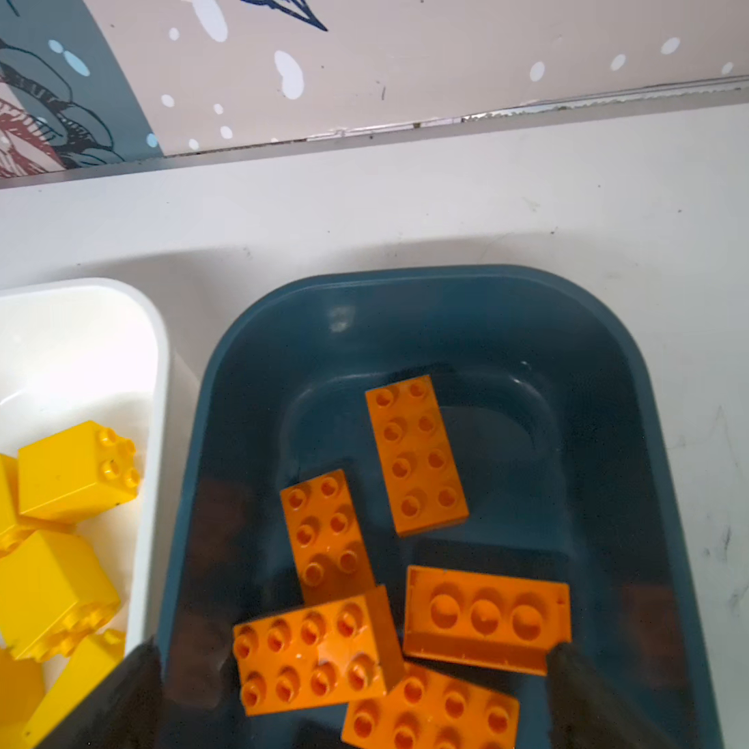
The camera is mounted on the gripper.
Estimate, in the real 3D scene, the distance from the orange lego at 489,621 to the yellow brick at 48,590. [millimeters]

The distance is about 187 mm.

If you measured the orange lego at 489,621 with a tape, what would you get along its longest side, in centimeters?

6.4 cm end to end.

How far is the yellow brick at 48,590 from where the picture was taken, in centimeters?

It's roughly 19.8 cm from the lens.

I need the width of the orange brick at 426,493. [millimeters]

roughly 32 mm

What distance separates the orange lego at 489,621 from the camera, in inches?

Close to 7.3 in.

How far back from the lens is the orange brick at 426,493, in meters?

It's 0.200 m away.

